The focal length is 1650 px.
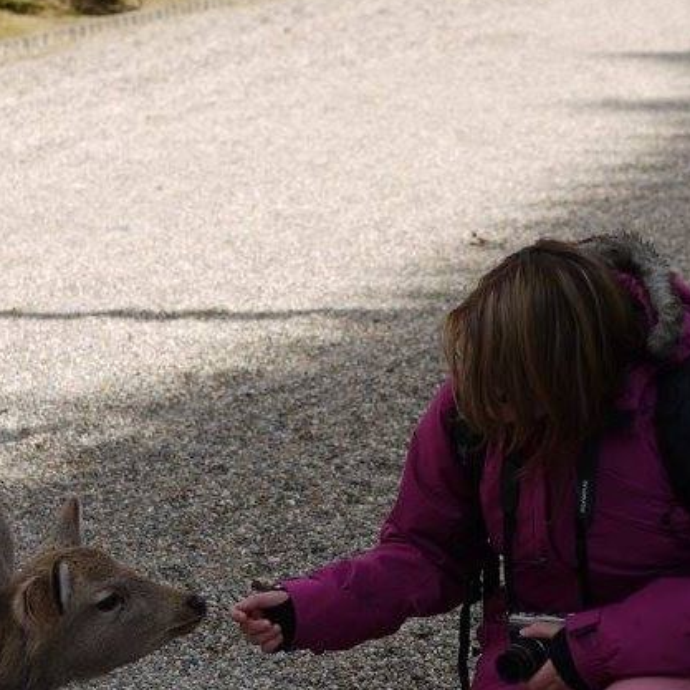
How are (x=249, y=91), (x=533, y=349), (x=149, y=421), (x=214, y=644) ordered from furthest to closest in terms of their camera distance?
(x=249, y=91) → (x=149, y=421) → (x=214, y=644) → (x=533, y=349)

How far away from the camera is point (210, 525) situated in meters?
5.29

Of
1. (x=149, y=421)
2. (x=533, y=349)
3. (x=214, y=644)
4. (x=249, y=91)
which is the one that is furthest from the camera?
(x=249, y=91)

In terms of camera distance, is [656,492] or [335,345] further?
[335,345]

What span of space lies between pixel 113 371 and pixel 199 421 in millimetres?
732

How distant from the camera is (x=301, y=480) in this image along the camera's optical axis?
5607 millimetres

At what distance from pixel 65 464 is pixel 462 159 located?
5190 mm

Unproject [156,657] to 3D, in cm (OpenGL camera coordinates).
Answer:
(-52, -86, -447)

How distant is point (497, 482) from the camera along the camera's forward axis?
3.11m

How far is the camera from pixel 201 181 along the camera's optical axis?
10.1 meters

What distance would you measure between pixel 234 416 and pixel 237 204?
351 centimetres

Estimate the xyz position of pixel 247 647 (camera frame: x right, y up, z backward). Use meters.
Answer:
(-0.27, -0.84, -4.52)

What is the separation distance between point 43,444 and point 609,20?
10035 mm

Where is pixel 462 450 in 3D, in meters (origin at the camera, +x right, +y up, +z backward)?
(0.22, -0.20, -3.16)

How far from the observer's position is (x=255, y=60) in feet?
44.8

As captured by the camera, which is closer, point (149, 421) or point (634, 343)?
point (634, 343)

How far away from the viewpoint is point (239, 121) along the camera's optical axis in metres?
11.6

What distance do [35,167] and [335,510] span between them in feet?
18.5

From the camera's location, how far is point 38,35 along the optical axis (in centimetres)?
1416

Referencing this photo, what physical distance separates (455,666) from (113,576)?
4.47ft

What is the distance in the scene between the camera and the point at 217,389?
652 centimetres

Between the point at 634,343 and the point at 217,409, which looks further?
the point at 217,409

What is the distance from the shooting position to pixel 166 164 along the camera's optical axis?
10474 mm
